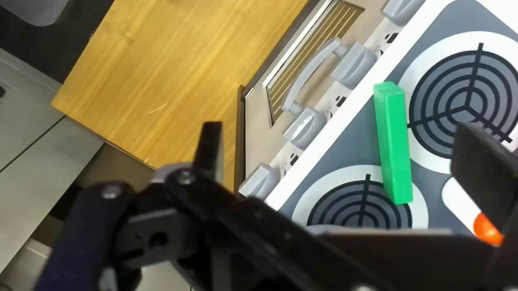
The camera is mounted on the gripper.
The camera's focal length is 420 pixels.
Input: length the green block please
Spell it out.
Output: ninety-six millimetres
